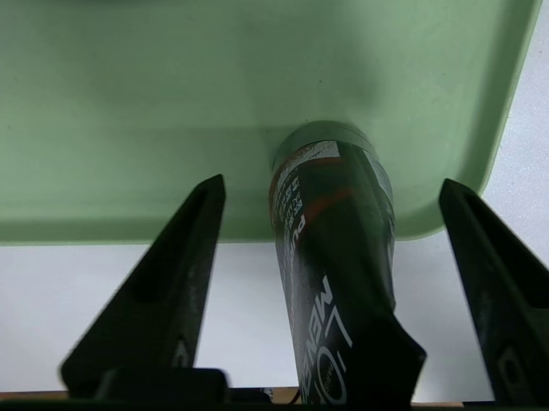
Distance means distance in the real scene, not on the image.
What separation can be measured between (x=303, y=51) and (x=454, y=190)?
7.9 cm

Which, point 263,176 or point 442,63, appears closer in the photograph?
point 442,63

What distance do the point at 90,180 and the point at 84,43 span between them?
0.06 m

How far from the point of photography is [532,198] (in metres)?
0.17

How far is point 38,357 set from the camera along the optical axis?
243mm

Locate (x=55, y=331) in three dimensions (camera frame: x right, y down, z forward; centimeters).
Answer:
(-13.1, 7.6, 23.1)

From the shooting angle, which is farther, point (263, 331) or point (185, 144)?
point (263, 331)

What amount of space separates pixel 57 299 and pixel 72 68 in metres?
0.13

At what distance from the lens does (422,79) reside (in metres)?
0.15

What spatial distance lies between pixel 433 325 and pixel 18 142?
235 millimetres

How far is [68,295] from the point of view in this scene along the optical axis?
216mm

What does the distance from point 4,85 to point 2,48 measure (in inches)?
0.56

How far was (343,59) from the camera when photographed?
0.15 m

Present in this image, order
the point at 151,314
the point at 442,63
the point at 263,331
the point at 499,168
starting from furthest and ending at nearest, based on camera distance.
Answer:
the point at 263,331
the point at 499,168
the point at 442,63
the point at 151,314

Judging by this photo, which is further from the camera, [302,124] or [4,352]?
[4,352]

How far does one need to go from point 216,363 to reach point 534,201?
0.21 m

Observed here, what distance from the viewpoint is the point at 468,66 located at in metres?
0.14

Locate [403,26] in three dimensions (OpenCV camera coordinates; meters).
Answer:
(0.049, -0.069, 0.140)

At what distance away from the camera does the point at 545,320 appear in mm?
73

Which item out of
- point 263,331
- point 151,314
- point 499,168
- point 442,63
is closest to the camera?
point 151,314

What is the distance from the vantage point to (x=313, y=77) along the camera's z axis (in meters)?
0.15

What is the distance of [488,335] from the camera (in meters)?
0.09

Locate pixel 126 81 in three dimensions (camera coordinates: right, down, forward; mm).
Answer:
(-60, -50, 155)
